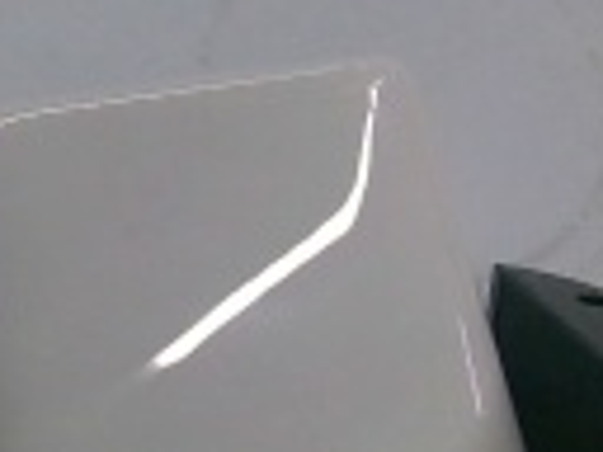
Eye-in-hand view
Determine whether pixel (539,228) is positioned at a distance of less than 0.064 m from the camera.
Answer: no
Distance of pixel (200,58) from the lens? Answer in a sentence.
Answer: The range from the camera to pixel (200,58) is 0.127 m.
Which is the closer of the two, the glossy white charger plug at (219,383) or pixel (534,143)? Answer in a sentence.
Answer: The glossy white charger plug at (219,383) and pixel (534,143) differ in depth, and the closer of them is the glossy white charger plug at (219,383).
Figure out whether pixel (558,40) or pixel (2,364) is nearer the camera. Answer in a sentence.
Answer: Comparing pixel (2,364) and pixel (558,40), the smaller distance from the camera belongs to pixel (2,364).
